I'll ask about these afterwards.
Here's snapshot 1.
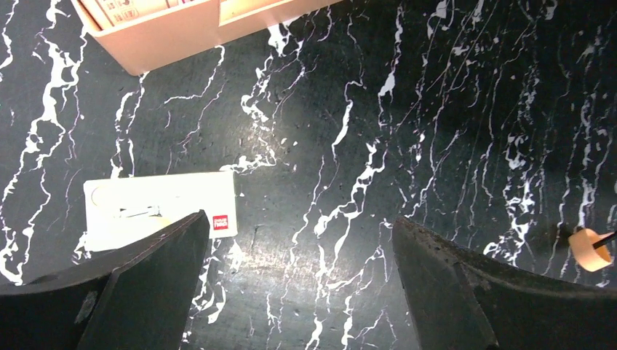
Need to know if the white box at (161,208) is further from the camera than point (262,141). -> Nope
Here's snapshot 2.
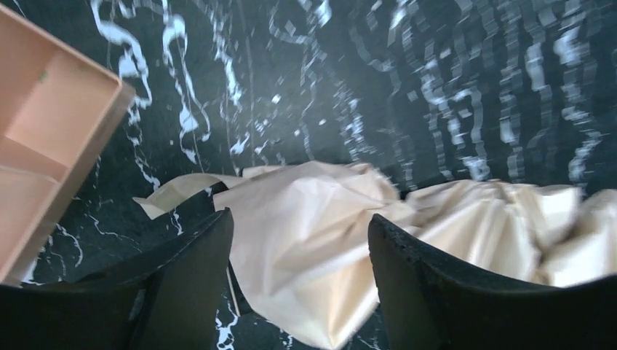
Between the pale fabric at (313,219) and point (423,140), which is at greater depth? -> Point (423,140)
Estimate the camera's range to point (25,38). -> Approximately 185 millimetres
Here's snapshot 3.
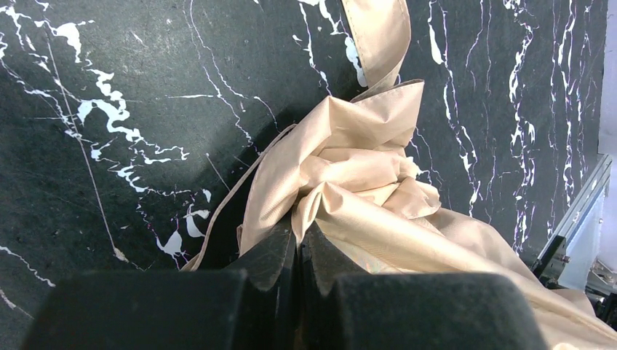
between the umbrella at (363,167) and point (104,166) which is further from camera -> The umbrella at (363,167)
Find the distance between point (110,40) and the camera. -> Approximately 104 millimetres
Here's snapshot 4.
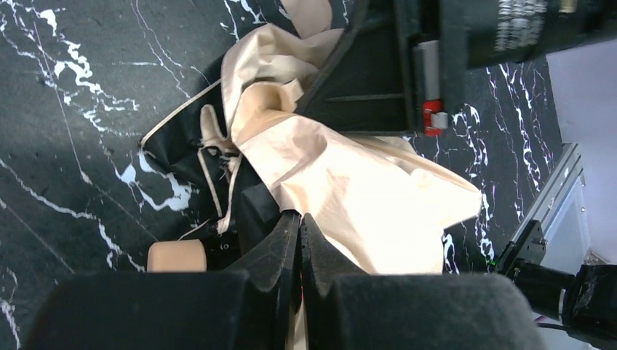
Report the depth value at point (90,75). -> Approximately 157 millimetres
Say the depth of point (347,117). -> Approximately 185 millimetres
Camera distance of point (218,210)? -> Approximately 196 millimetres
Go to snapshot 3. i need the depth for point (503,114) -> Approximately 279 millimetres
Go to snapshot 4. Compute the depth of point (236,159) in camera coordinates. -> Approximately 177 millimetres
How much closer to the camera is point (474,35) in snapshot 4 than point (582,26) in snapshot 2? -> 231 millimetres
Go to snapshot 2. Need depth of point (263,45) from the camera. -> Approximately 280 millimetres
